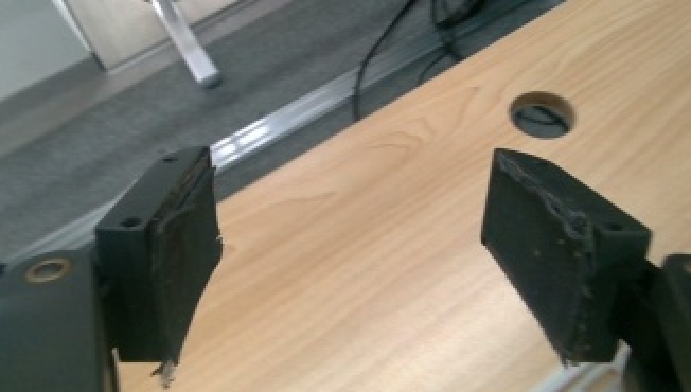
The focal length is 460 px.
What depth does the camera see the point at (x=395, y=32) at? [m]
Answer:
1.399 m
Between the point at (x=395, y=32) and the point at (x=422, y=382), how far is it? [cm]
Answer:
128.2 cm
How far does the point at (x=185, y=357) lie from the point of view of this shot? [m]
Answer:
0.296 m
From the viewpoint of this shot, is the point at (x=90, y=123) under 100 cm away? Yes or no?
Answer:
No
